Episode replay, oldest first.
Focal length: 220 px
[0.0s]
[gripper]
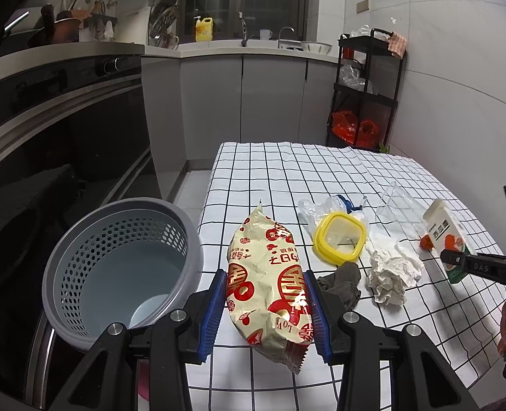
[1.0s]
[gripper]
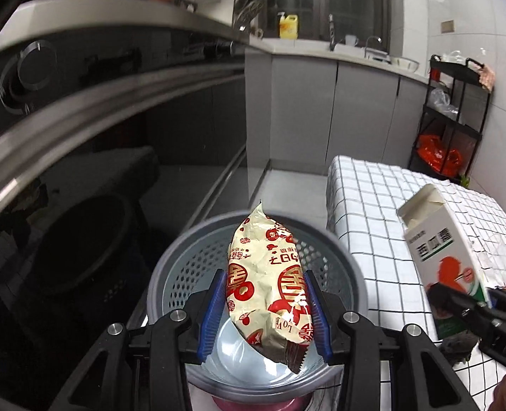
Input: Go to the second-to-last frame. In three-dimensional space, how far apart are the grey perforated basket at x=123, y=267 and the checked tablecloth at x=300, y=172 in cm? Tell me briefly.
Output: Roughly 44.1 cm in a straight line.
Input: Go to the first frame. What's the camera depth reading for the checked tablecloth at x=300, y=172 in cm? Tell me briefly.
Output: It's about 48.4 cm away.
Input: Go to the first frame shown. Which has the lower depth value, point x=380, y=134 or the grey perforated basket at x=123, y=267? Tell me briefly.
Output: Looks like the grey perforated basket at x=123, y=267.
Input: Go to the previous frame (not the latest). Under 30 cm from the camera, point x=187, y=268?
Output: Yes
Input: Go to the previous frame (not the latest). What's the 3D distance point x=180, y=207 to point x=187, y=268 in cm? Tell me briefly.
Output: Just about 90.1 cm.
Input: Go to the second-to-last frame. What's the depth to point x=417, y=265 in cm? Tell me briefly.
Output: Depth: 23.8 cm.
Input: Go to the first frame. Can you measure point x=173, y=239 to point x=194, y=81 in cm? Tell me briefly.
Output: That's roughly 105.3 cm.
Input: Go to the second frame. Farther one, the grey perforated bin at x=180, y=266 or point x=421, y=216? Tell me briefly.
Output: The grey perforated bin at x=180, y=266, it's more distant.
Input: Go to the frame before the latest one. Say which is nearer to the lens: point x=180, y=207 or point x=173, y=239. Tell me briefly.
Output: Point x=173, y=239 is in front.
